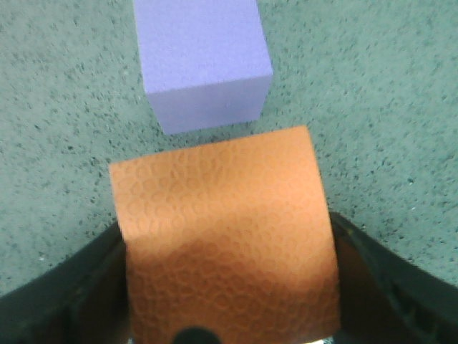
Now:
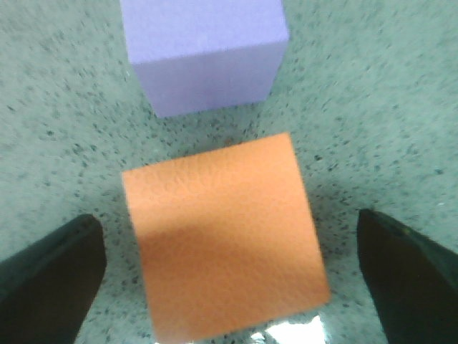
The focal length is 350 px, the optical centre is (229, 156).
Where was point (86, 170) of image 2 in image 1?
[101, 179]
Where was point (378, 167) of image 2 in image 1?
[356, 176]
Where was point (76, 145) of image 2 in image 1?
[93, 158]
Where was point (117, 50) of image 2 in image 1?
[130, 78]
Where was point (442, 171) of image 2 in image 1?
[413, 180]
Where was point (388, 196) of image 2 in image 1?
[366, 202]
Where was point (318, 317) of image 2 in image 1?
hidden
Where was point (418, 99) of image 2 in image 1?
[390, 119]
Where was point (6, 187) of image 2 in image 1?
[32, 195]
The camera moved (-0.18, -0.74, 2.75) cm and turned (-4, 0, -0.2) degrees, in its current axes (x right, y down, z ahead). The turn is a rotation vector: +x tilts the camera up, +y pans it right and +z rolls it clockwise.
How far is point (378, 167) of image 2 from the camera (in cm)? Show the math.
Match in image 1: (356, 176)
Lens distortion: small
Corrected for the turn = (356, 176) rotated by (4, 0, 0.2) degrees = (356, 152)
Shift in x = 356 − 378 = -22 px
Pixels from centre = 356 − 229 = 127 px
Depth = (focal length × move right − pixels from centre × move ahead) ÷ shift = (350 × (-0.18) − 127 × 2.75) ÷ (-22) = (-63 − 349.25) ÷ (-22) = -412.25 ÷ (-22) = 18.7 cm
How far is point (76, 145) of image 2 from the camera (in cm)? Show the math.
Match in image 1: (93, 158)
Lens distortion: small
Corrected for the turn = (93, 158) rotated by (4, 0, 0.2) degrees = (93, 133)
Shift in x = 93 − 76 = 17 px
Pixels from centre = 93 − 229 = -136 px
Depth = (focal length × move right − pixels from centre × move ahead) ÷ shift = (350 × (-0.18) − (-136) × 2.75) ÷ 17 = (-63 − (-374)) ÷ 17 = 311 ÷ 17 = 18.3 cm
